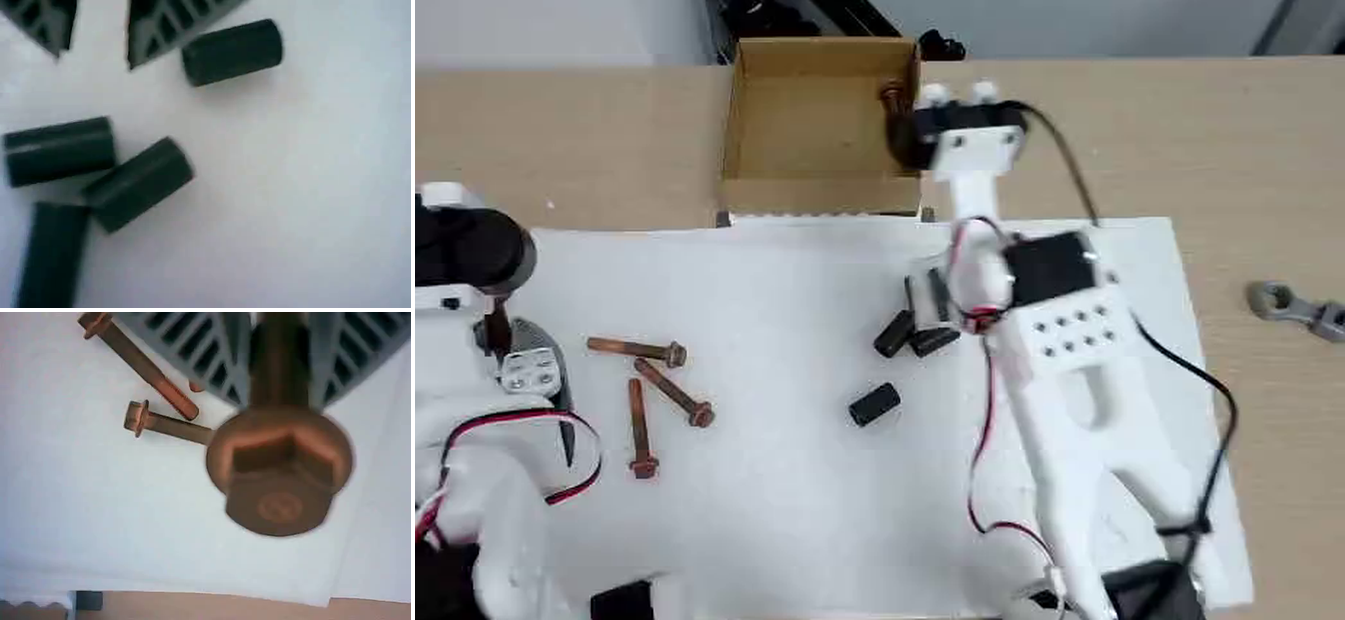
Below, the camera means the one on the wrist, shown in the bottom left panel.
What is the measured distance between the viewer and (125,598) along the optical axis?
0.937 ft

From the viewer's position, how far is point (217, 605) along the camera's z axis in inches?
11.16

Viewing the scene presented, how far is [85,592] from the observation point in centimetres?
28.3

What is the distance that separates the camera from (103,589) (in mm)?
285

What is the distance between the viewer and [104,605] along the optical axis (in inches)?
11.17

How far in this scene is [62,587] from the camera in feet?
0.922

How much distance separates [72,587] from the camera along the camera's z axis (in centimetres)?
28.2

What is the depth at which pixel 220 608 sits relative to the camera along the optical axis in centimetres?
28.3
